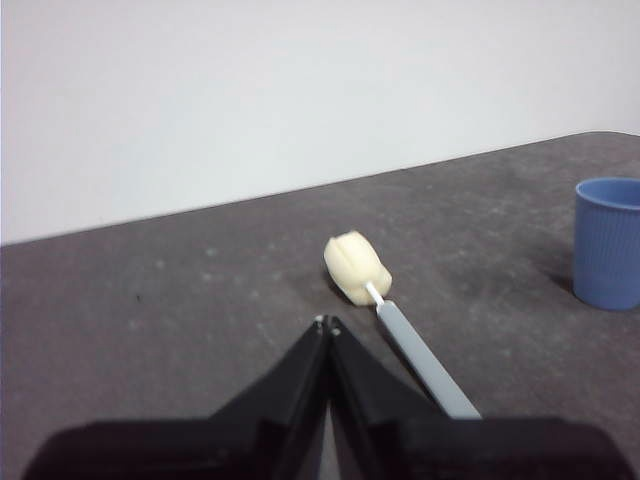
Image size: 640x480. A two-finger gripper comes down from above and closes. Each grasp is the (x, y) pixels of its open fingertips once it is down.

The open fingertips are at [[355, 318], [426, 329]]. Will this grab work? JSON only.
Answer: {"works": true}

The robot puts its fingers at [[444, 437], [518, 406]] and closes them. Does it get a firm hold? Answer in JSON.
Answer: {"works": false, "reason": "off_balance"}

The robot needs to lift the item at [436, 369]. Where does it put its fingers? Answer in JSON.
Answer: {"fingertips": [[355, 318], [411, 314]]}

